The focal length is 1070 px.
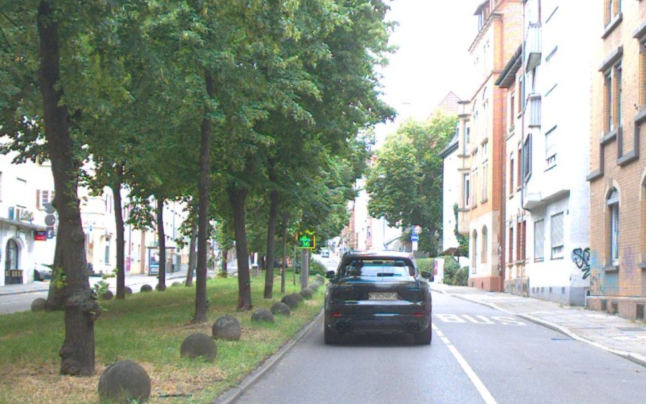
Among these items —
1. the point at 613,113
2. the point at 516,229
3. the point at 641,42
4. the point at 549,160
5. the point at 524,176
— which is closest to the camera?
the point at 641,42

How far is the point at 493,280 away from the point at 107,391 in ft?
154

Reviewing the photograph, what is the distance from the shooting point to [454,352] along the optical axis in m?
17.8

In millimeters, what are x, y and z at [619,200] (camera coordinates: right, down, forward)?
(8246, -53, 29247)

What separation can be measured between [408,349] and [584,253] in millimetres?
19316

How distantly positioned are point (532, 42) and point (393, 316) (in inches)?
980

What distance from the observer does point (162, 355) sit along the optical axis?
14405 millimetres

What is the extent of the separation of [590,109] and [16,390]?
94.4 feet

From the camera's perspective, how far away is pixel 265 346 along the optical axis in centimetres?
1697

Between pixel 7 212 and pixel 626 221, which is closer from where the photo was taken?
pixel 626 221

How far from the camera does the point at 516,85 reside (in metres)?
51.5

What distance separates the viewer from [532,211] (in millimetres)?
44157

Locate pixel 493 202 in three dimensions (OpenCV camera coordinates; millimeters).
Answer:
(9055, -24, 56281)

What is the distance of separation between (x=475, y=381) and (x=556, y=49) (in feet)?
87.1

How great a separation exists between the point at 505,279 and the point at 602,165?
2542cm

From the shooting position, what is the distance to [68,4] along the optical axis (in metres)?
11.9

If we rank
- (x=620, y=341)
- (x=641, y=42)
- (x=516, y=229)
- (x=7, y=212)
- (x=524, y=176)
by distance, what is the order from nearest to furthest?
(x=620, y=341) < (x=641, y=42) < (x=524, y=176) < (x=516, y=229) < (x=7, y=212)

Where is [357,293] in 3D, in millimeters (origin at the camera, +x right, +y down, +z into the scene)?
(603, 1520, 18590)

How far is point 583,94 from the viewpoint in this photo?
120ft

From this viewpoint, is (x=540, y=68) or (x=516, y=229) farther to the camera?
(x=516, y=229)

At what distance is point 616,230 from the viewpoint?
30764mm

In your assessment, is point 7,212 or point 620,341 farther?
point 7,212

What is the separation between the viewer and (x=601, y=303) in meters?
31.1
